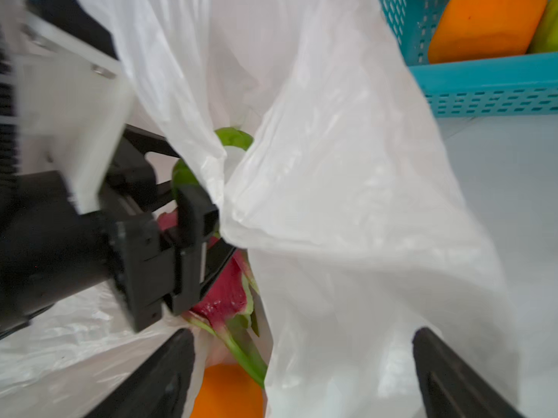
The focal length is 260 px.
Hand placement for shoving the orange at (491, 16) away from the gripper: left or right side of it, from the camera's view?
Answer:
left
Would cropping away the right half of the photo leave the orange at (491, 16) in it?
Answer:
no
